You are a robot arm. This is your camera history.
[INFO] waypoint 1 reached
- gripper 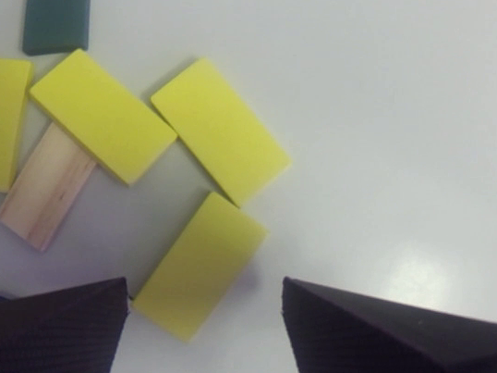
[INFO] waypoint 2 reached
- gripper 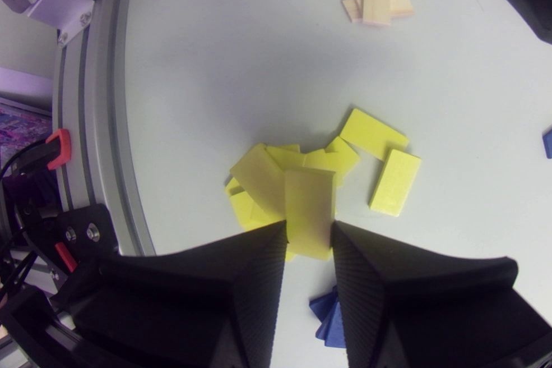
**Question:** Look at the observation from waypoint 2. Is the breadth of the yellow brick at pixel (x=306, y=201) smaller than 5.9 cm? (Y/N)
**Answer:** Y

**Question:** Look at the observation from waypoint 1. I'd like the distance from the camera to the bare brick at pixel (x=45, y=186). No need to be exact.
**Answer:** 12 cm

